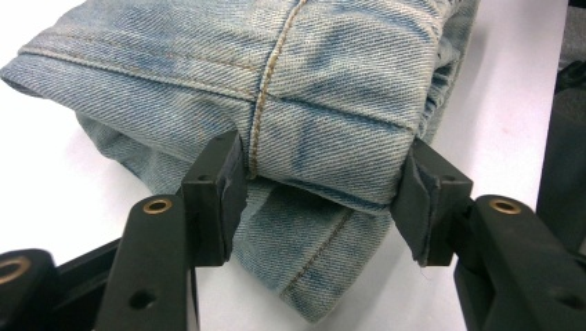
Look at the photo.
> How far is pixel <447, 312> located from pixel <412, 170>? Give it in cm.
7
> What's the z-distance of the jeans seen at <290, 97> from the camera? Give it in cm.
9
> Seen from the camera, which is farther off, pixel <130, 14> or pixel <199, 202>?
pixel <130, 14>
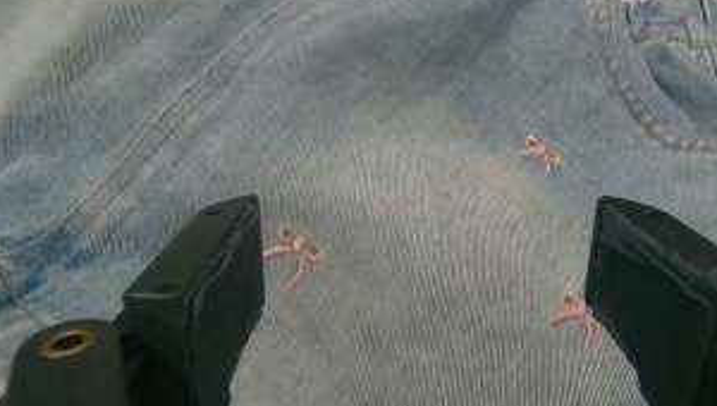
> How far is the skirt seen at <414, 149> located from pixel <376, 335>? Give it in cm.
7
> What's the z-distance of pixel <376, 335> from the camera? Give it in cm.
15
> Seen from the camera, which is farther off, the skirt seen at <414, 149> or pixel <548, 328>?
skirt seen at <414, 149>
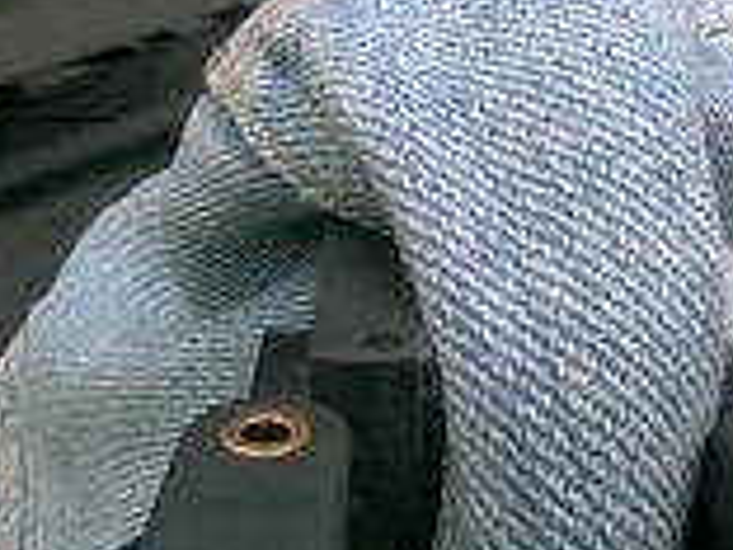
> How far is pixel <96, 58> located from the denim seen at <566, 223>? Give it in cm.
231
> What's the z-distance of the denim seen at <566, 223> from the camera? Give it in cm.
8
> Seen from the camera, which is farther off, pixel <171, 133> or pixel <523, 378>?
pixel <171, 133>
